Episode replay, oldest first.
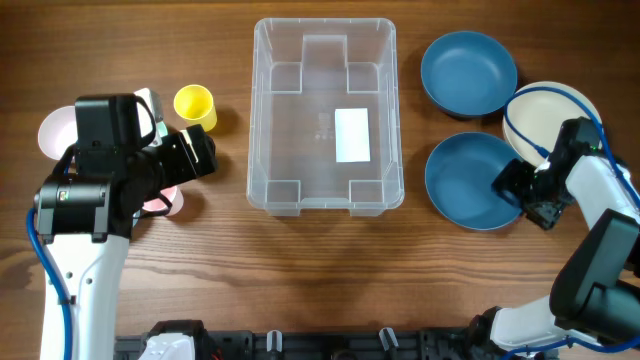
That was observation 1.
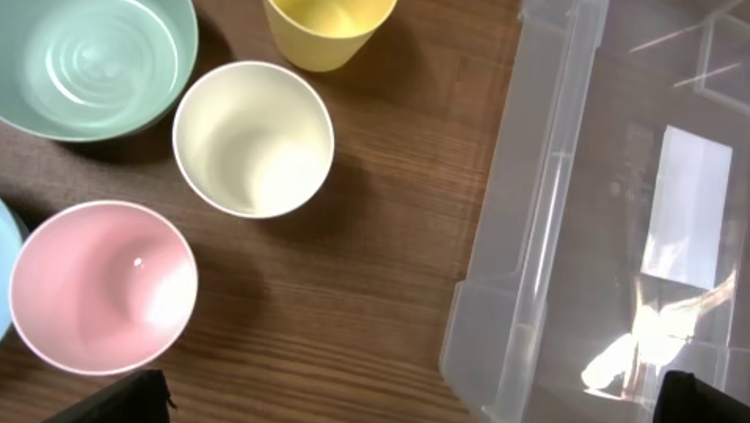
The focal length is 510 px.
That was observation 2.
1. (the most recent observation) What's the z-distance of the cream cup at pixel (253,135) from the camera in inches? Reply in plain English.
The photo places the cream cup at pixel (253,135) at a depth of 12.8 inches.
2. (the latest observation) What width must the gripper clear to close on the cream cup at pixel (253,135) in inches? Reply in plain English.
For the cream cup at pixel (253,135), the width is 3.1 inches.
